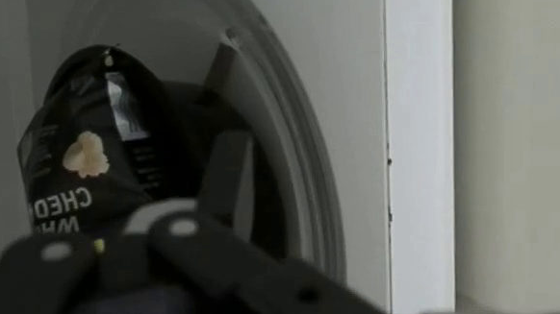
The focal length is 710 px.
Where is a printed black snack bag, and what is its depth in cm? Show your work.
Position in the image: (107, 145)
Edge pixels: (22, 175), (173, 106)
Apparent size = sqrt((173 - 22)^2 + (175 - 106)^2) = 166 px
Real size ≈ 7.2 cm
Depth = focal length * real size / apparent size = 710 * 7.2 / 166 = 30.8 cm
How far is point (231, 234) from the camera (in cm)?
11.4
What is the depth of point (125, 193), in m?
0.303
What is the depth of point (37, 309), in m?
0.095
